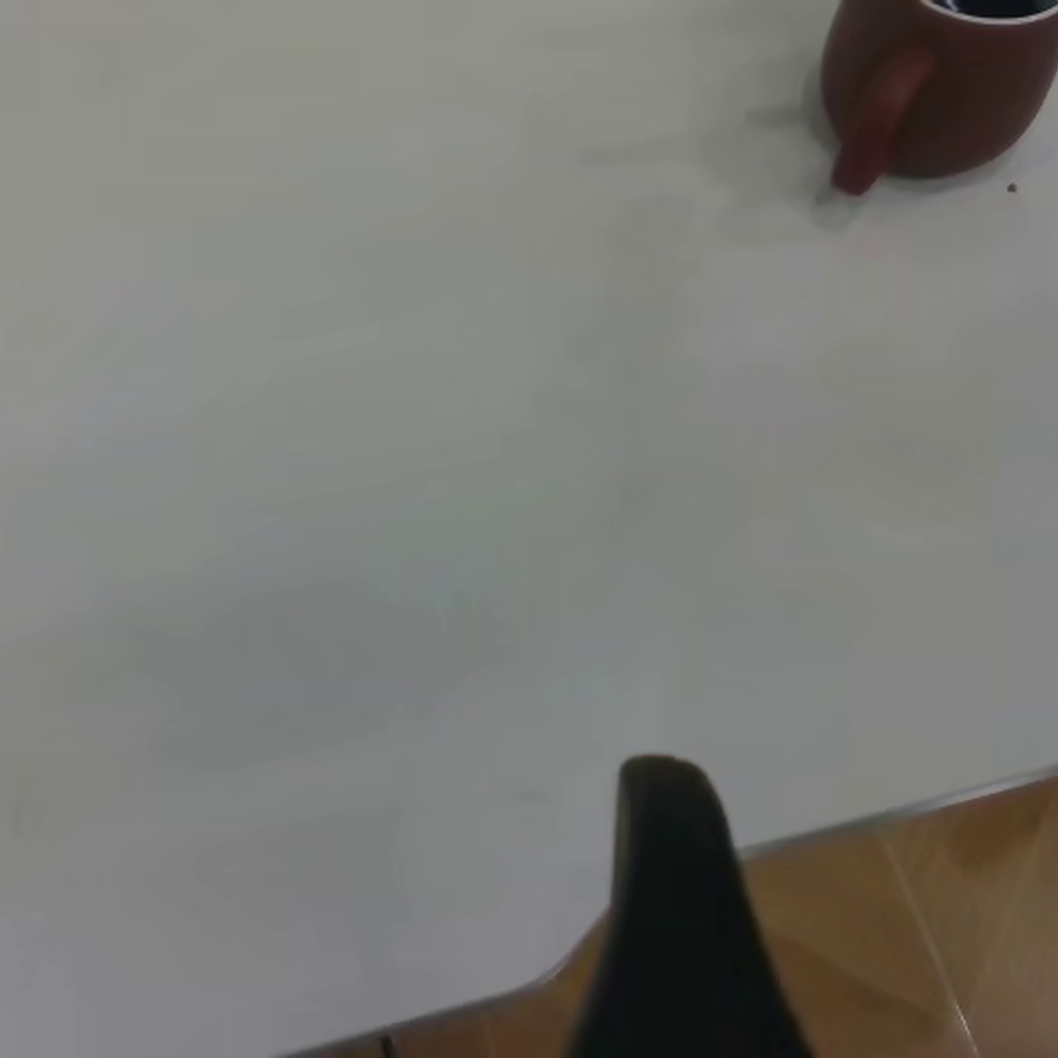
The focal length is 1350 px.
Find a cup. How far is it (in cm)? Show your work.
Position in the image: (946, 100)
Edges: (821, 98), (1045, 98)
Span in the image = 1045 − 821 = 224 px
Actual span ≈ 9.1 cm
Distance from the camera = focal length × actual span / span in the image = 1350 × 9.1 / 224 = 54.8 cm
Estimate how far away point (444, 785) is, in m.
0.486
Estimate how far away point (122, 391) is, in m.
0.561
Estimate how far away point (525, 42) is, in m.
0.642
